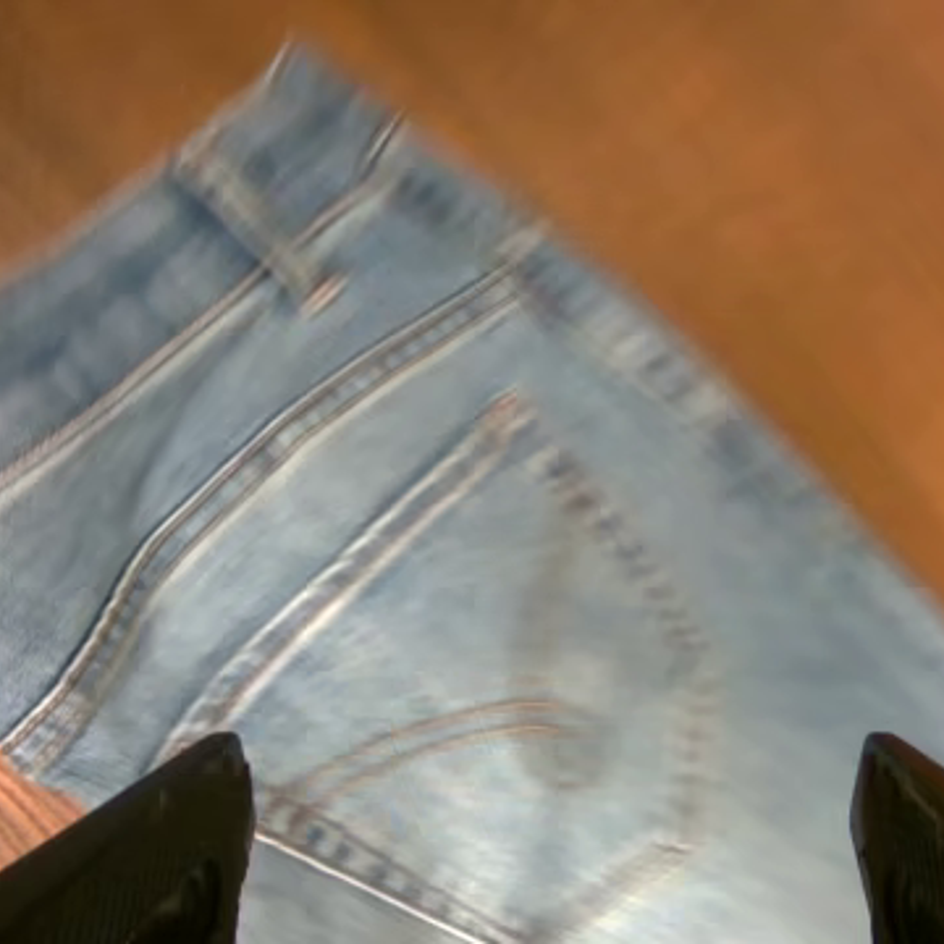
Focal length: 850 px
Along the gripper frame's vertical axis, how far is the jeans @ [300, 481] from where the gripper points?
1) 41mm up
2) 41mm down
2
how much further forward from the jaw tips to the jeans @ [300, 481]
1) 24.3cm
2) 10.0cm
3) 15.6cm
3
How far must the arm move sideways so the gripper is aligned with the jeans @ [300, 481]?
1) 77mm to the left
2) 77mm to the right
1
